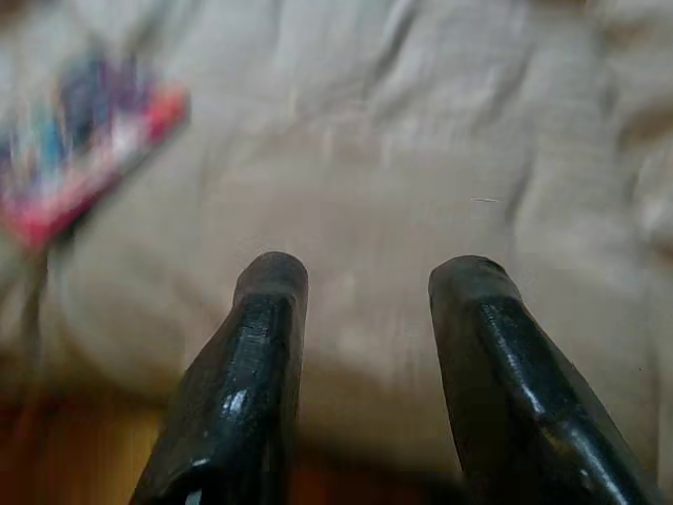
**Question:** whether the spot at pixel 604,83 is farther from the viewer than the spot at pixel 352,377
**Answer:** Yes.

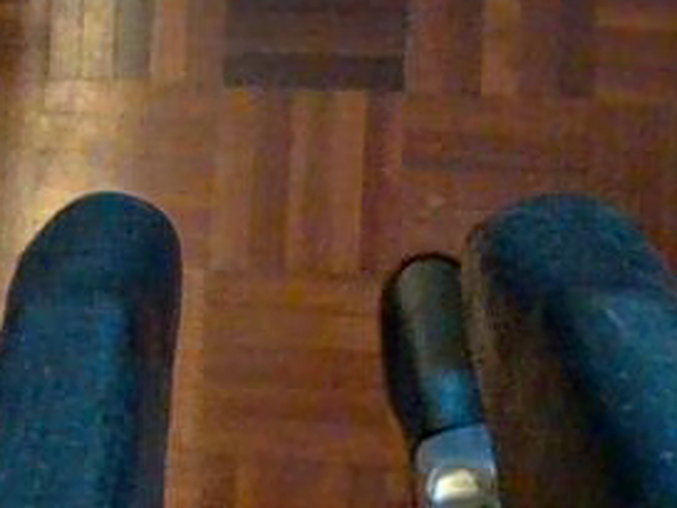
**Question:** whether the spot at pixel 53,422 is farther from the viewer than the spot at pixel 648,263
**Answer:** No.

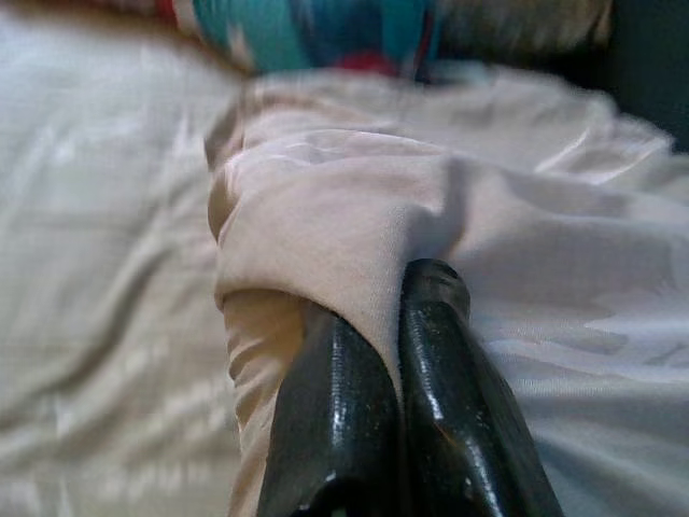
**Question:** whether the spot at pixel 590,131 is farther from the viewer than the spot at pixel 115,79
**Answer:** No.

